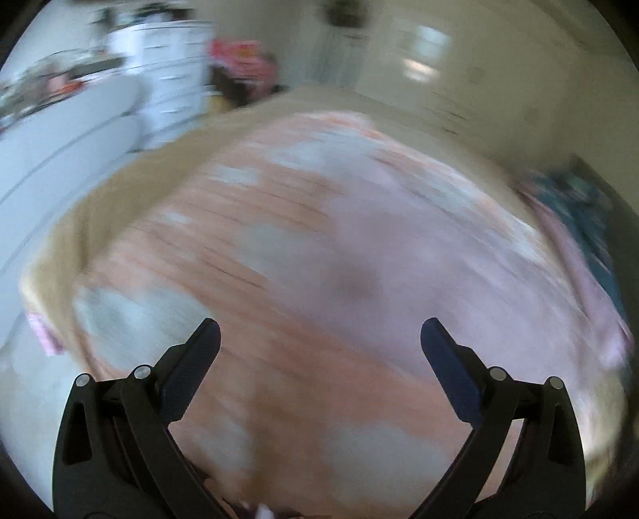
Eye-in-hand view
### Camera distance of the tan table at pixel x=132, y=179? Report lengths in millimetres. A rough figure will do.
318

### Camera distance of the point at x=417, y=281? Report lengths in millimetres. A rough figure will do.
286

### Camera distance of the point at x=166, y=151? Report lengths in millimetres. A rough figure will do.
395

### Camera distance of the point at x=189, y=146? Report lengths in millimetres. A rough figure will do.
416

